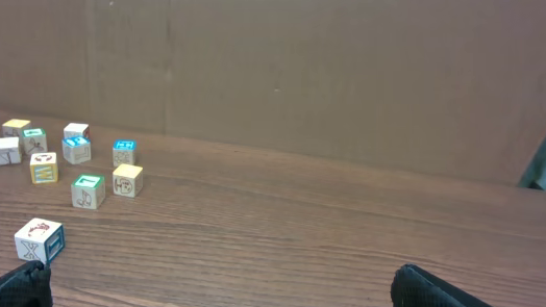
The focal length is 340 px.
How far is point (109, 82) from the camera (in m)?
0.612
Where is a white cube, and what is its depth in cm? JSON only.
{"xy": [6, 144], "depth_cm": 47.0}
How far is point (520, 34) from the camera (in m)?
0.519
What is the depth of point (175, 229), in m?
0.396
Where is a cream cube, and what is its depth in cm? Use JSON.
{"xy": [126, 177], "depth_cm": 43.2}
